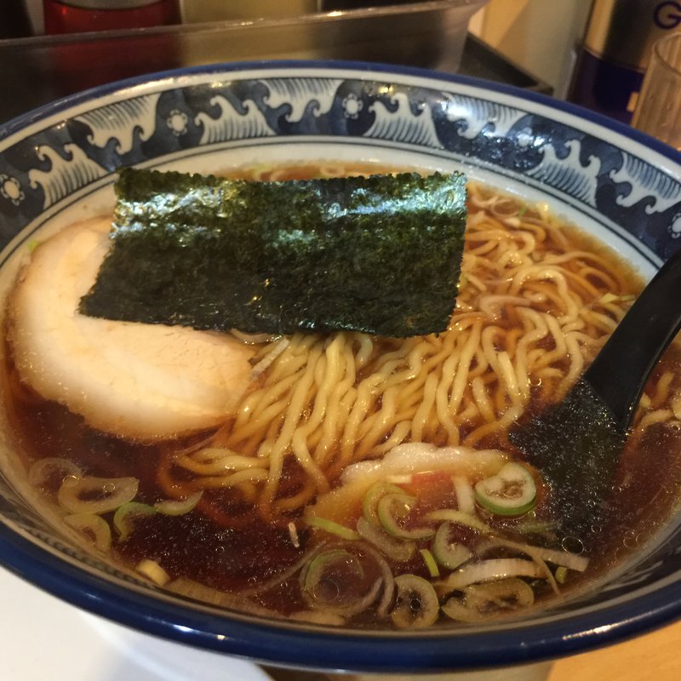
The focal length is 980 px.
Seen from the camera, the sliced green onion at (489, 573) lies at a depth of 0.225 meters.
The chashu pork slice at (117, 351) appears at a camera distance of 0.265 meters.
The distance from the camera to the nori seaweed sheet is 0.275 meters.
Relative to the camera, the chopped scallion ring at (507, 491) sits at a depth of 0.242 meters.
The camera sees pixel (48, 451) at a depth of 0.243 meters.
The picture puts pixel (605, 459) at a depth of 0.250 meters.
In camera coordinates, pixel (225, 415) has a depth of 0.262 meters.
